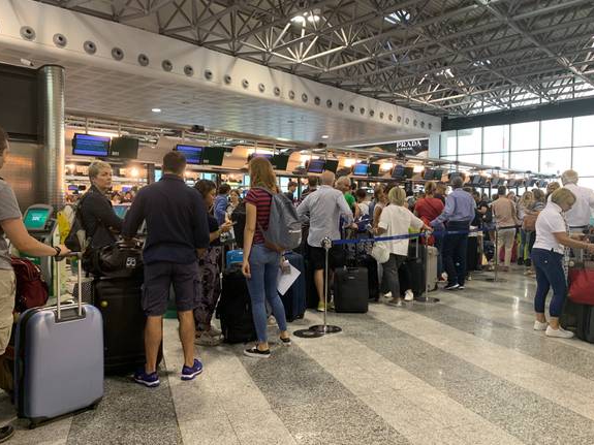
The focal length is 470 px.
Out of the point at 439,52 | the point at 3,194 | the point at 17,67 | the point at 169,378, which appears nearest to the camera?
the point at 3,194

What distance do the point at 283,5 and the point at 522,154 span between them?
16392mm

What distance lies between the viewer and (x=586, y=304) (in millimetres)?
4220

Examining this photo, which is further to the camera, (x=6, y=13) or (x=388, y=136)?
(x=388, y=136)

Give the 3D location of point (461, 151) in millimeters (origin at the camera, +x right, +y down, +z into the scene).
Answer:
(8530, -3704, 24287)

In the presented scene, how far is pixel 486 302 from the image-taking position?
6055 millimetres

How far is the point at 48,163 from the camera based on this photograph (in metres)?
5.13

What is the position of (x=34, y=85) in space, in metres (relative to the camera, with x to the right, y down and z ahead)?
(-2.85, -1.49, 5.04)

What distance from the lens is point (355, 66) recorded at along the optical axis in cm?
1561

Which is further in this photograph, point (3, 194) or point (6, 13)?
point (6, 13)

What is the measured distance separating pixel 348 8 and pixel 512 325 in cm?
1024

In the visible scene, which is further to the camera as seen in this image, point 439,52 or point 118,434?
point 439,52

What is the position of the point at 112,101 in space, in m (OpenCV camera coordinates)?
(-5.43, -3.55, 13.64)

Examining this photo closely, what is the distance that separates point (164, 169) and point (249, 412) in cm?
168

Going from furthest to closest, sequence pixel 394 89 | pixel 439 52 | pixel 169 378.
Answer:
pixel 394 89
pixel 439 52
pixel 169 378

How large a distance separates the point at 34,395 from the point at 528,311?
5142mm

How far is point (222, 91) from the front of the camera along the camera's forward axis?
12695 millimetres

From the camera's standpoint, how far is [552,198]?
14.4 ft

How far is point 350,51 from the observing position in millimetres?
14169

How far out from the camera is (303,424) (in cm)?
265

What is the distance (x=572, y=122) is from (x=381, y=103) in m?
9.03

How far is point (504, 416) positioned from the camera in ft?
9.09

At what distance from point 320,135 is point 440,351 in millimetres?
17456
